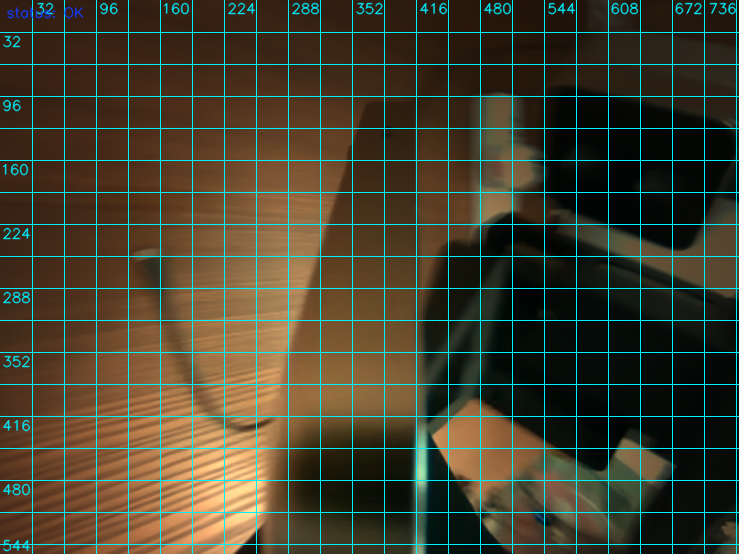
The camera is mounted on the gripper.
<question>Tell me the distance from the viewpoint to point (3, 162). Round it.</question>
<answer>0.26 m</answer>
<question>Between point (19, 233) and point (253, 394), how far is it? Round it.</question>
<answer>0.20 m</answer>
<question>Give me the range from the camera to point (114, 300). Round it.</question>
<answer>0.31 m</answer>
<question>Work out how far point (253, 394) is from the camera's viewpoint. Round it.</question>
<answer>0.40 m</answer>
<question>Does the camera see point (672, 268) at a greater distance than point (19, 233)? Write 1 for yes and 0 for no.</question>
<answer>0</answer>
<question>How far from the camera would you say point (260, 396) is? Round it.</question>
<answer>0.40 m</answer>
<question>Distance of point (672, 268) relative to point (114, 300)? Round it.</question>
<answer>0.30 m</answer>
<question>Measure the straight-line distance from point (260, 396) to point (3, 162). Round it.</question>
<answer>0.23 m</answer>
